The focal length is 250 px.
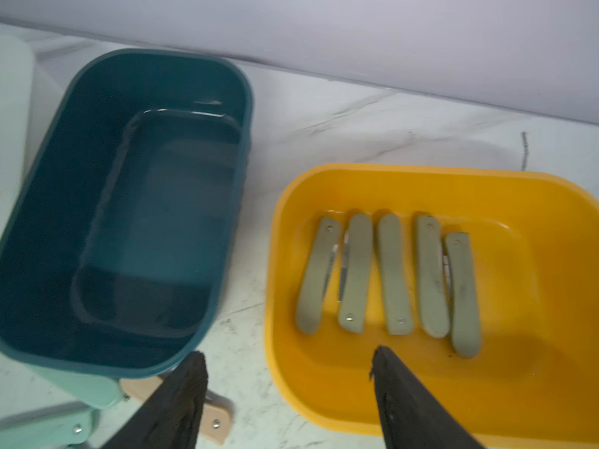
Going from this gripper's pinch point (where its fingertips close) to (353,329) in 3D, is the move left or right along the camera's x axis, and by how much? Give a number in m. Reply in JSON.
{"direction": "right", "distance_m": 0.050}

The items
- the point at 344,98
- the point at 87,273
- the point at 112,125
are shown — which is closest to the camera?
the point at 87,273

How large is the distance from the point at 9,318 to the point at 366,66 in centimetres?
39.2

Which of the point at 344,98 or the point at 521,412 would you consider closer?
the point at 521,412

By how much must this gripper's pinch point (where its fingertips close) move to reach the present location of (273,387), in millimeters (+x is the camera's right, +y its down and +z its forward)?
(-18, 80, 119)

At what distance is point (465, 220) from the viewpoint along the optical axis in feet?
0.836

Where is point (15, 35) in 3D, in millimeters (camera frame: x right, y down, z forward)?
(-383, -237, 316)

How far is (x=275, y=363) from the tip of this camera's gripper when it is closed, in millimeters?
74

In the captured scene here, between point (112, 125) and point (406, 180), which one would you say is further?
point (112, 125)

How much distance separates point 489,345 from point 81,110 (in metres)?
0.409

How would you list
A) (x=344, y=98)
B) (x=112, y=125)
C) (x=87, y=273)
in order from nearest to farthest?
1. (x=87, y=273)
2. (x=112, y=125)
3. (x=344, y=98)

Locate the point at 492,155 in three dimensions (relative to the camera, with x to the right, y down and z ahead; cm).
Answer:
(20.8, -7.0, 28.2)

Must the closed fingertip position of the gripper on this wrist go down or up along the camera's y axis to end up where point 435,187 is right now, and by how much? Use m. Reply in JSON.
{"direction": "up", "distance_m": 0.079}

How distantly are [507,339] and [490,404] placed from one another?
5.5 centimetres

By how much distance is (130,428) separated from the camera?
0.196 feet

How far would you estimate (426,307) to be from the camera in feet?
0.737

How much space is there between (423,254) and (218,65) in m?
0.247

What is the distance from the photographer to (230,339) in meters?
0.224

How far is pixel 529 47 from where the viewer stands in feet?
0.841

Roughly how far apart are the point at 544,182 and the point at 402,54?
0.184 metres

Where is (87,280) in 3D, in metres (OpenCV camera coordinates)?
(-0.199, 0.049, 0.227)

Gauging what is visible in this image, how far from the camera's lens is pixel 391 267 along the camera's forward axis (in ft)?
0.767

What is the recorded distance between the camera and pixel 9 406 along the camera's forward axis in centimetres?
20.3

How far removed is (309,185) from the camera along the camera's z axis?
21.1 centimetres

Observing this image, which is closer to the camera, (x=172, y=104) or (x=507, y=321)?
(x=507, y=321)

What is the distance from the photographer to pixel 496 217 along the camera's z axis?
24.9 centimetres

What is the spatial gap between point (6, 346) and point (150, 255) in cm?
10.6
